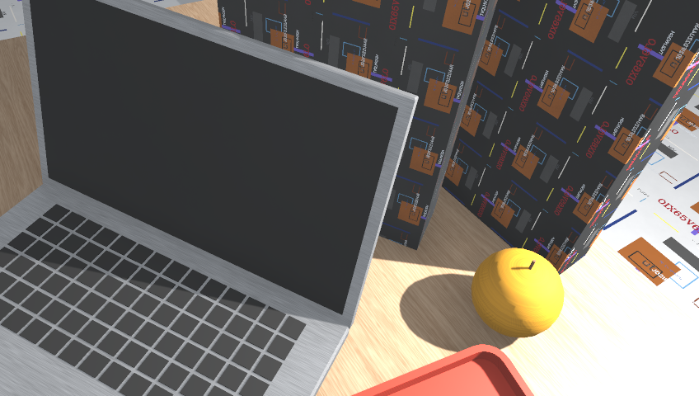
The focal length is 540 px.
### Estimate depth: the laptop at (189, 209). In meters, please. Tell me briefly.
The z-distance from the camera to the laptop at (189, 209) is 0.450 m.

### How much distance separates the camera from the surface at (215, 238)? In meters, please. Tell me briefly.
The camera sees the surface at (215, 238) at a depth of 0.453 m.

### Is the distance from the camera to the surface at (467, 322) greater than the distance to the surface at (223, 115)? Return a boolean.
true

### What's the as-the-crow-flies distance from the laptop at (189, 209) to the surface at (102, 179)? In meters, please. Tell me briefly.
The distance from the laptop at (189, 209) to the surface at (102, 179) is 0.093 m.

